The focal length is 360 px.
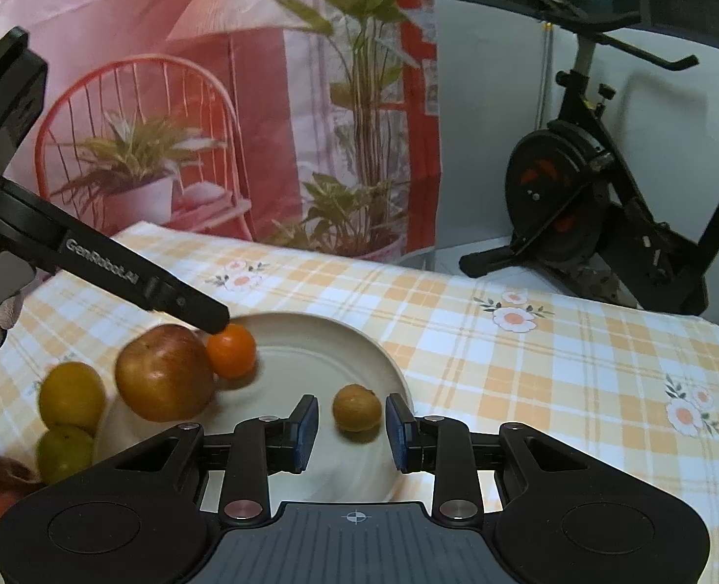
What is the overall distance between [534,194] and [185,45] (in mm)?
1121

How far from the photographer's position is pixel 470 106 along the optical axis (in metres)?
1.178

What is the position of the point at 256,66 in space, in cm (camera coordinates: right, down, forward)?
(-19.4, -43.7, 58.8)

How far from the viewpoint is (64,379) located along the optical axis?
0.600 ft

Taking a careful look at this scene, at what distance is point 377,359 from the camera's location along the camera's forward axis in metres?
0.230

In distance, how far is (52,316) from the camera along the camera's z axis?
0.341 m

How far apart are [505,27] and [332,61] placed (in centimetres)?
88.4

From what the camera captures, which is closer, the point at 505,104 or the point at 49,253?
the point at 49,253

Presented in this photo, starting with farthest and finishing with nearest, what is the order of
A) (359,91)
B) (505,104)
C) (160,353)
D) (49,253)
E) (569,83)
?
(505,104), (569,83), (359,91), (160,353), (49,253)

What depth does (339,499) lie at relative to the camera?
167 millimetres

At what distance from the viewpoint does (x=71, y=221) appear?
0.101 m

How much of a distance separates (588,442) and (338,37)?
79.6 centimetres

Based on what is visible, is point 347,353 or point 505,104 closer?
point 347,353

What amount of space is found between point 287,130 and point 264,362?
585 millimetres

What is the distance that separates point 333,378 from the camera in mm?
239

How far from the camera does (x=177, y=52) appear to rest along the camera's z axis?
0.494 m

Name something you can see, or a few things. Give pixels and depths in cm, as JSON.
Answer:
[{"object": "red apple", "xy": [162, 372], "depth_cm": 18.4}, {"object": "printed curtain", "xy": [220, 96], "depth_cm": 58.4}, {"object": "yellow fruit", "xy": [72, 397], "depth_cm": 18.0}, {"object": "small brown fruit", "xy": [356, 406], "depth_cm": 19.4}, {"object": "green-yellow fruit", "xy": [65, 451], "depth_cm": 14.6}, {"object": "cream plate", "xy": [320, 331], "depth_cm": 25.9}]

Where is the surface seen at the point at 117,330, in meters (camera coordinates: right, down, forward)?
(-0.244, 0.035, 0.310)
